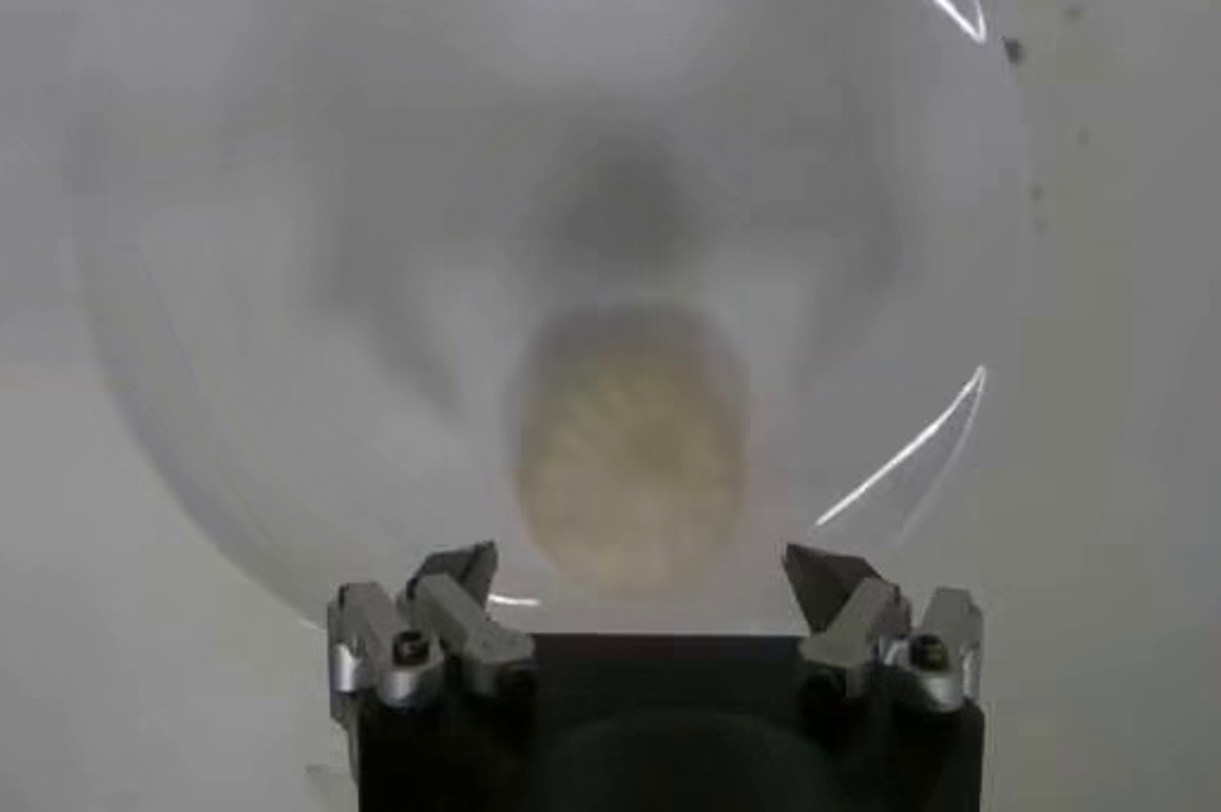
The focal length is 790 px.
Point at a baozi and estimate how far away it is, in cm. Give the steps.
Location: (632, 469)
Edges: (630, 345), (630, 591)
Span in the image = 591 − 345 = 246 px
Physical span ≈ 9.4 cm
Depth = focal length × physical span ÷ span in the image = 790 × 9.4 ÷ 246 = 30.2 cm
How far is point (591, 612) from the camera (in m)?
0.302
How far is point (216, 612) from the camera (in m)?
0.276
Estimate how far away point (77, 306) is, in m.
0.261
